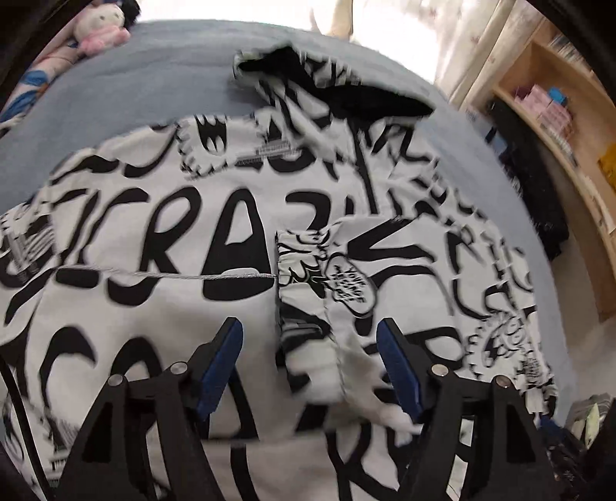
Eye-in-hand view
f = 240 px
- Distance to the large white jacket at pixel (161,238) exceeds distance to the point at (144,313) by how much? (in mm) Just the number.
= 25
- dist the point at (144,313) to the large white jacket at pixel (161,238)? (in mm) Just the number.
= 51
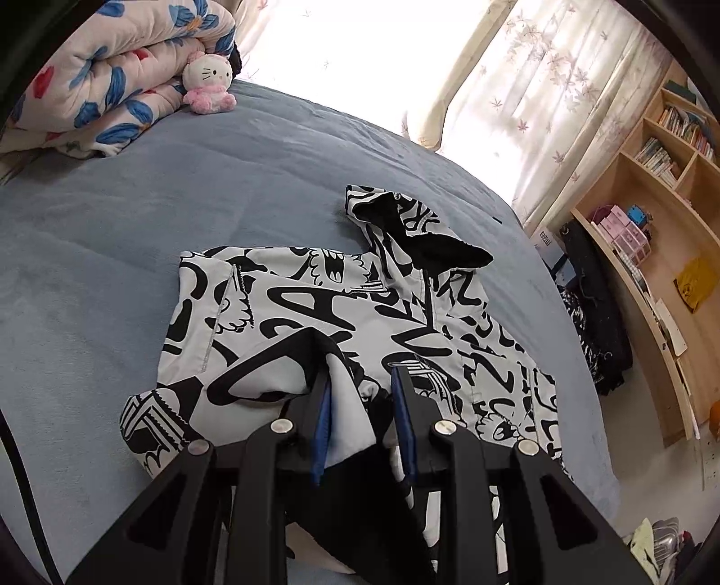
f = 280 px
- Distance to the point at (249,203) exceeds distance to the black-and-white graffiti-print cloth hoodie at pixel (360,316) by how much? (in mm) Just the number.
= 71
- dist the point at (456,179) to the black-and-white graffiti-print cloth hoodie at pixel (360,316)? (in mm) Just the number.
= 884
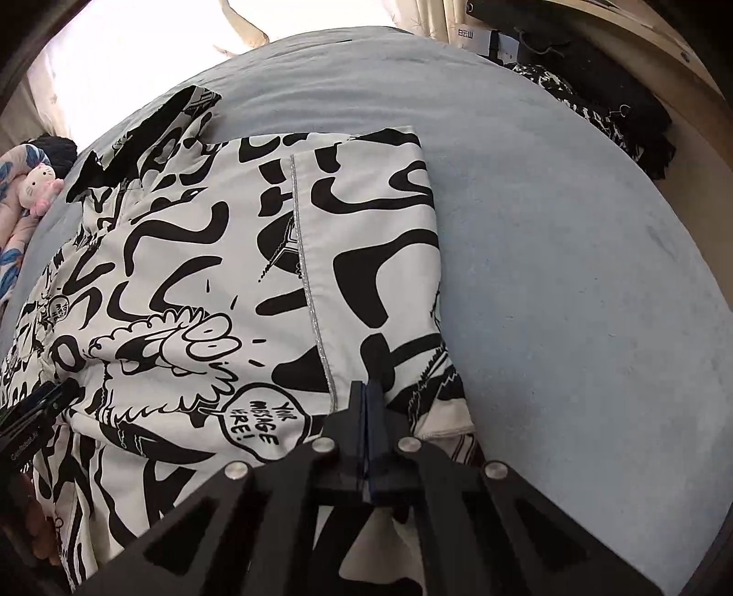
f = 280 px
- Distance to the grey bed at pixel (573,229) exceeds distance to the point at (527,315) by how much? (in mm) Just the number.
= 22
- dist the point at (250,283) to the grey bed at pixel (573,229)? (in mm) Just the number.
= 213
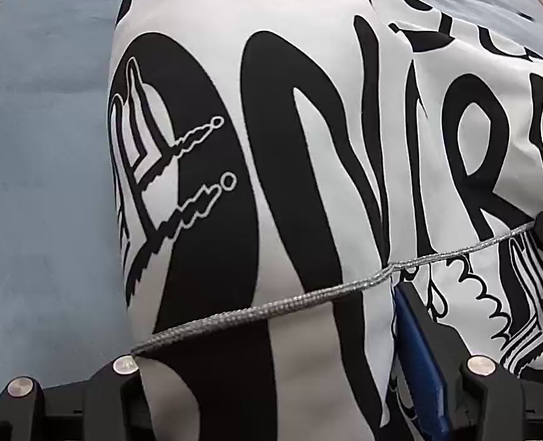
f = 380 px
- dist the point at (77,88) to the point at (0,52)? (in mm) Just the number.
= 150
